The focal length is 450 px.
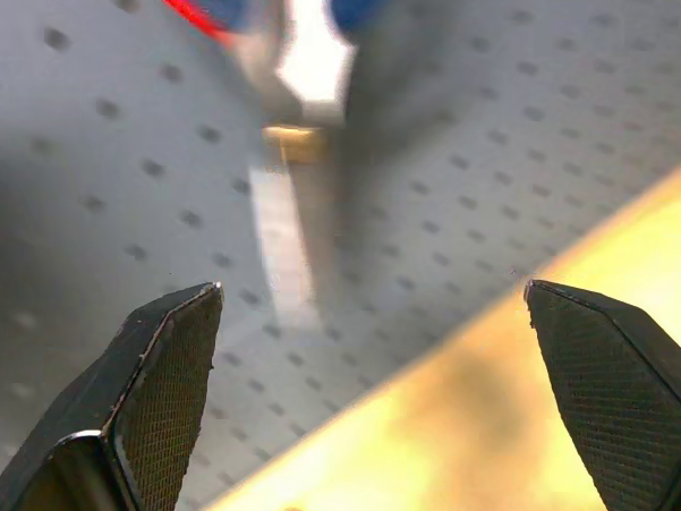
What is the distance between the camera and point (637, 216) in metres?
0.273

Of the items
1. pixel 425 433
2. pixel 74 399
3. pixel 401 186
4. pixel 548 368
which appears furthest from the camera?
pixel 425 433

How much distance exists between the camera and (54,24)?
125 mm

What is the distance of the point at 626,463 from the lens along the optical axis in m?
0.070

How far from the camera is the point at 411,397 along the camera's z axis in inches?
9.65

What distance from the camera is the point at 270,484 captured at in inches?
9.54

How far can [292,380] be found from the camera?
0.246 m

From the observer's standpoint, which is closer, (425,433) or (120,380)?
(120,380)

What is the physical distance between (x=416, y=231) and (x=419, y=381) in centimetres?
8.6

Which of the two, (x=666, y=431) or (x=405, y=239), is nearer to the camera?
(x=666, y=431)

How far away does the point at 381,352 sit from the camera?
10.04 inches

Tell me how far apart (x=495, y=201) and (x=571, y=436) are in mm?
167

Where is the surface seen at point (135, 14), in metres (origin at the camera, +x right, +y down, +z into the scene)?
(-0.060, -0.070, 0.127)

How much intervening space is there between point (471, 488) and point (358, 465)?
0.192ft

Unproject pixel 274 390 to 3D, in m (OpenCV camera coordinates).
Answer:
(-0.036, 0.075, 0.246)

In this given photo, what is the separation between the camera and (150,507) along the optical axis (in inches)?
2.52

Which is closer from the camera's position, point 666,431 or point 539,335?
point 666,431

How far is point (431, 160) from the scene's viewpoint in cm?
19.8

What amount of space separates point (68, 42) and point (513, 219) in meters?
0.218

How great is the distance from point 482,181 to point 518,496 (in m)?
0.148

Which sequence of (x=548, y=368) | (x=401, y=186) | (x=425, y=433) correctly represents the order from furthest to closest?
(x=425, y=433) → (x=401, y=186) → (x=548, y=368)

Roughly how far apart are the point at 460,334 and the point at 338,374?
0.073m

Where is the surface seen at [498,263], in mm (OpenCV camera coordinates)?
(91, 5, 257)
